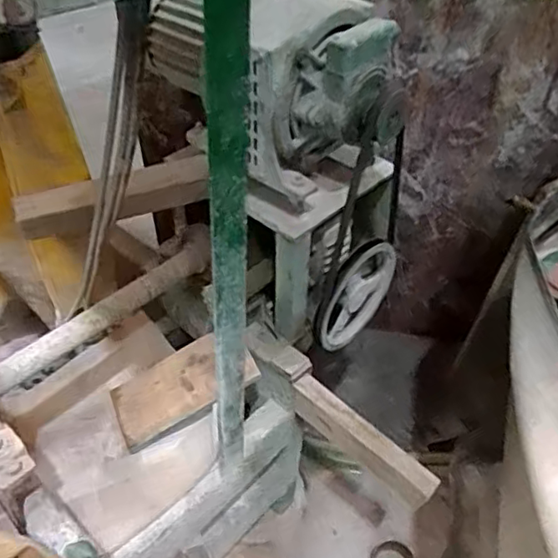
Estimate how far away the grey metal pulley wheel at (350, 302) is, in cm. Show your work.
Opposite edges: (384, 241), (327, 351)
Physical size: about 21.4 cm
Apparent size = sqrt((384 - 327)^2 + (351 - 241)^2) = 124 px
Focal length: about 590 px
Distance from the camera = focal length * physical size / apparent size = 590 * 21.4 / 124 = 101.8 cm
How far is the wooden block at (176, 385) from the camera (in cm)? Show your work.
Opposite edges: (119, 427), (248, 353)
Physical size: about 24.8 cm
Apparent size = sqrt((248 - 119)^2 + (427 - 353)^2) = 149 px
Distance from the camera = focal length * physical size / apparent size = 590 * 24.8 / 149 = 98.2 cm
